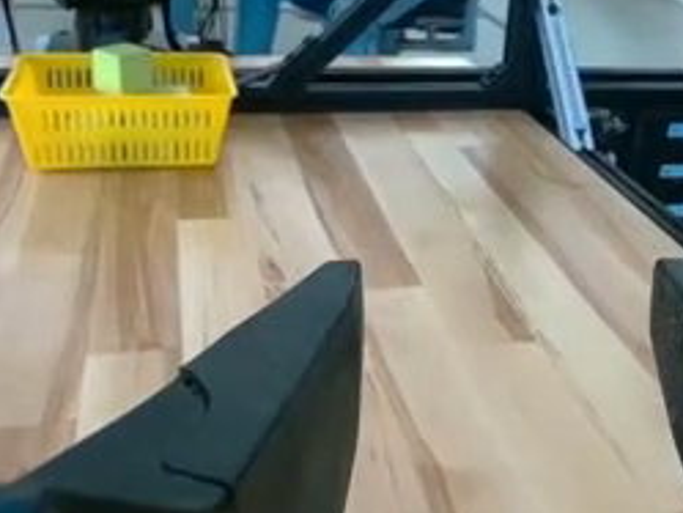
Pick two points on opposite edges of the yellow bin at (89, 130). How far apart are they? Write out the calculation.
Real size ≈ 14.3 cm
Edge pixels: (9, 111), (229, 111)
Size in pixels = 229 - 9 = 220 px
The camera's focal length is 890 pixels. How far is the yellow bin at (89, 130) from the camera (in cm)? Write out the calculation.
Depth = focal length * real size / size in pixels = 890 * 14.3 / 220 = 57.9 cm
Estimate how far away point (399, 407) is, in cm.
40.0
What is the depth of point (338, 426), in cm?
8.8
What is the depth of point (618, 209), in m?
0.632
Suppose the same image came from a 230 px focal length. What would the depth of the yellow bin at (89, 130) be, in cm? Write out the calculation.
Depth = focal length * real size / size in pixels = 230 * 14.3 / 220 = 14.9 cm
